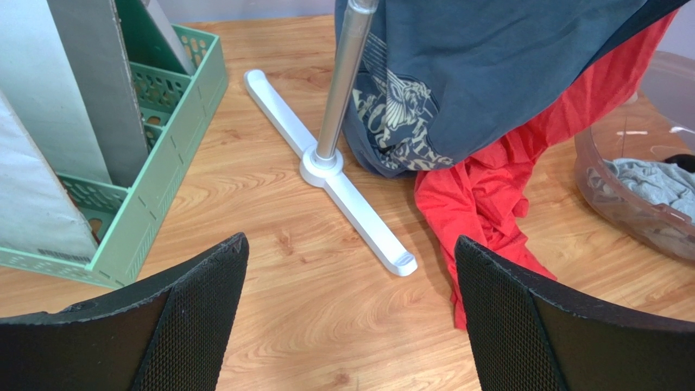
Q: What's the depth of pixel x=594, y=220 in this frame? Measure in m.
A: 0.548 metres.
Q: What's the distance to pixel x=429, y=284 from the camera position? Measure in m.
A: 0.453 metres.
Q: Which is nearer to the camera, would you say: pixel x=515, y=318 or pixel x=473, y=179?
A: Pixel x=515, y=318.
